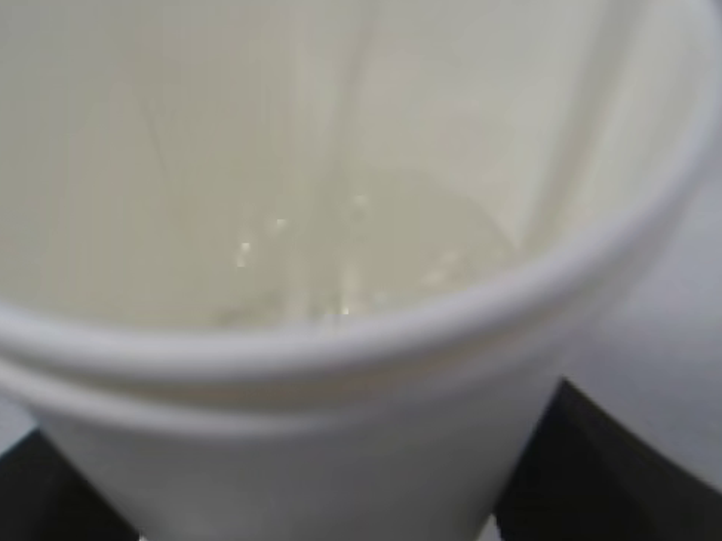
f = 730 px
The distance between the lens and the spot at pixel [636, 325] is 19cm.
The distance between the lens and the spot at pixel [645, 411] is 17cm.
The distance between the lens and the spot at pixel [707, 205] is 21cm.
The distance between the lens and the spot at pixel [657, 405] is 17cm.
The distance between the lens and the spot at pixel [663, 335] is 18cm.
